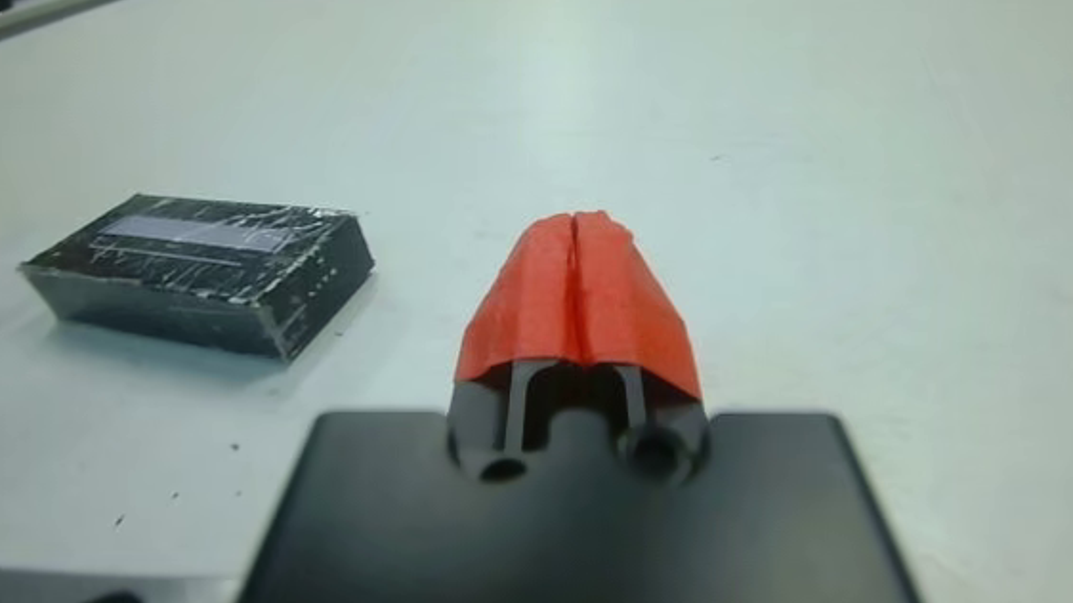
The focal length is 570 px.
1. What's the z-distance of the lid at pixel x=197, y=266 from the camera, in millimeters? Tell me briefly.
The camera is separated from the lid at pixel x=197, y=266 by 197 mm.
